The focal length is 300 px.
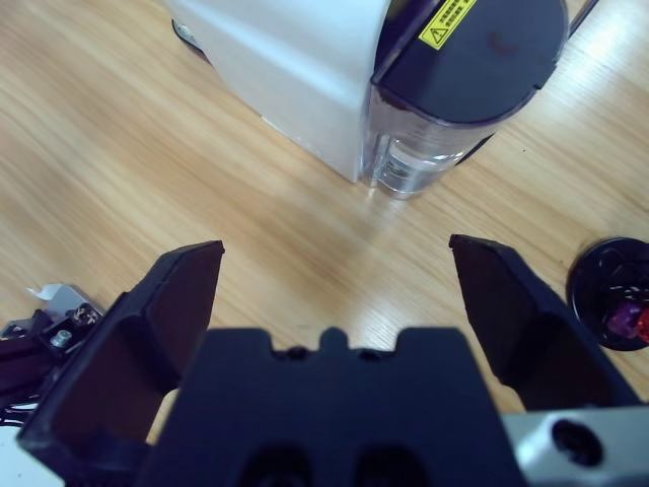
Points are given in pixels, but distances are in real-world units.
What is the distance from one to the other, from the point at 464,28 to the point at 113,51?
402 mm

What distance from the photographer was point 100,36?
349 mm

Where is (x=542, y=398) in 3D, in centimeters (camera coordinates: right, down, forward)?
(5.3, 3.6, 7.6)

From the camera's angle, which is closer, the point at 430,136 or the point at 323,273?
the point at 430,136

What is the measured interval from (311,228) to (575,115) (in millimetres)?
302

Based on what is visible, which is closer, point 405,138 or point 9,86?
point 405,138

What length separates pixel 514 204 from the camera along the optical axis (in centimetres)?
31.1

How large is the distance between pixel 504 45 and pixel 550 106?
0.738 ft

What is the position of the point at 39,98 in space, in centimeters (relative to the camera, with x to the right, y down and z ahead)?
(-35.5, -19.2, 34.9)

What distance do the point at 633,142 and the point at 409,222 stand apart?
0.251 m

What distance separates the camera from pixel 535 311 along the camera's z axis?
0.073m

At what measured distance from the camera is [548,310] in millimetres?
72

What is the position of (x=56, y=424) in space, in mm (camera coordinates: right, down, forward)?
(-49, 29, 51)

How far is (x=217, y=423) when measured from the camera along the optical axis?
44mm

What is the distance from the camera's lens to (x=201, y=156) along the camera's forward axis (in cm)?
33.3

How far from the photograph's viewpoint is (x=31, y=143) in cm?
34.6

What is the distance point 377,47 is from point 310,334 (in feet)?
0.828

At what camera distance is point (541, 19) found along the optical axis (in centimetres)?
14.8

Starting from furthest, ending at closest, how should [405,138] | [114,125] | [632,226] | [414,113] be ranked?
[114,125] > [632,226] > [405,138] > [414,113]

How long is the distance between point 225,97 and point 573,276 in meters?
0.412

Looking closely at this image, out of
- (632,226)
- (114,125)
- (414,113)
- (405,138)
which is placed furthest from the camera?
(114,125)

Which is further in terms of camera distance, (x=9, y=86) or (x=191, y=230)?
(x=9, y=86)

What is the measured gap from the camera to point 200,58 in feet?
1.114
